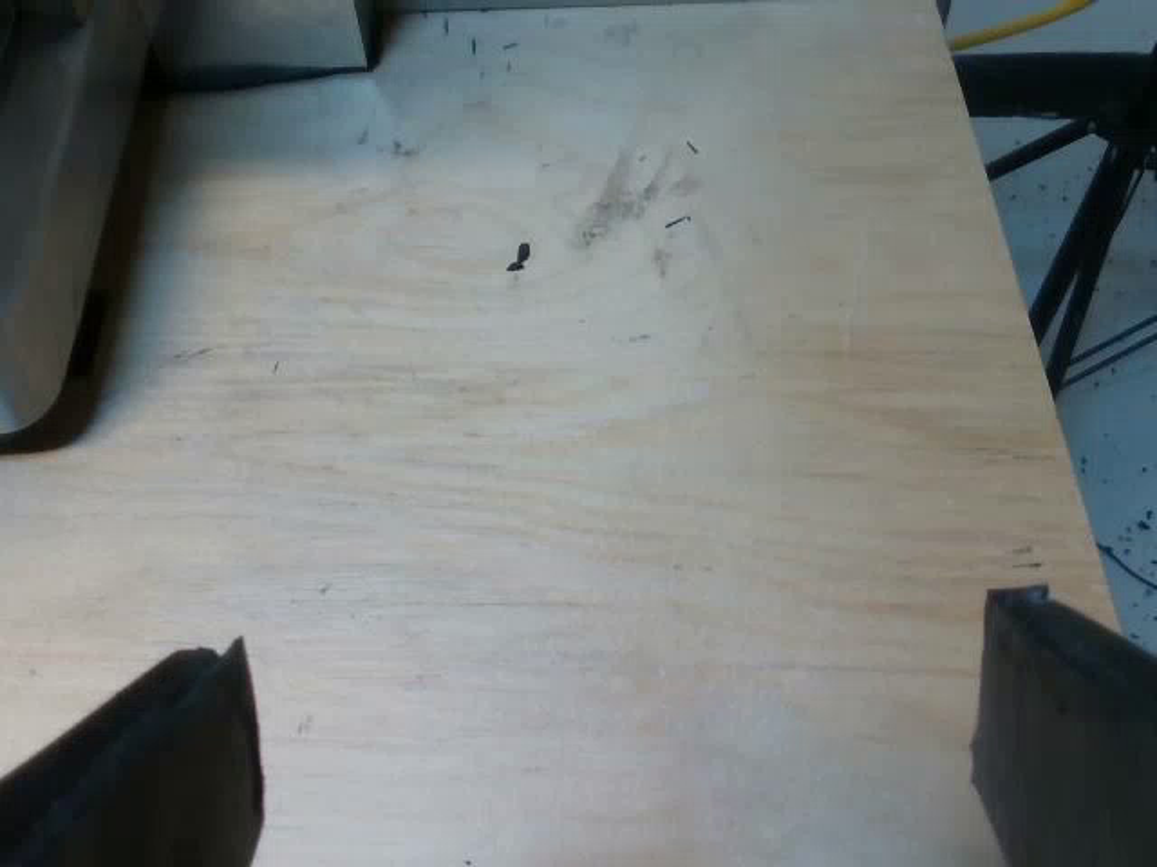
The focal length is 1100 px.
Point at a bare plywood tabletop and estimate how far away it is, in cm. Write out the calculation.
Position in the image: (597, 470)
Opposite edges: (40, 433), (1058, 433)
Apparent size = 1058 - 40 = 1018 px
Actual size: about 30.3 cm
Depth = focal length * actual size / apparent size = 1100 * 30.3 / 1018 = 32.7 cm
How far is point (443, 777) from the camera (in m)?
0.275
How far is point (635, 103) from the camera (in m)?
0.410
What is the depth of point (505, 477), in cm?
32.3
